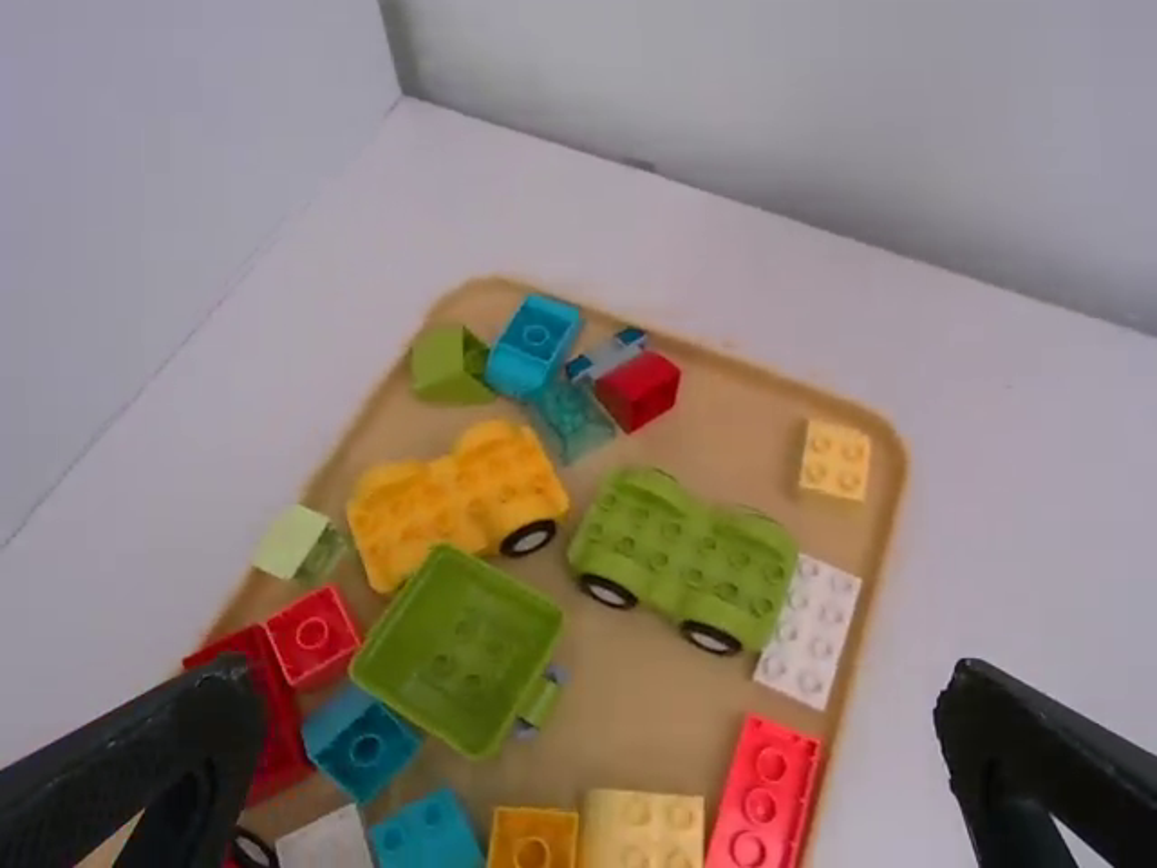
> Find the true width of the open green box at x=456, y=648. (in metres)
0.079
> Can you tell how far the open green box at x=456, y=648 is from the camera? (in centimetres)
29.9
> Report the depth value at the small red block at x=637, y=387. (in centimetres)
35.4
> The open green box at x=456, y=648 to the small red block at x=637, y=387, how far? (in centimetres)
15.0
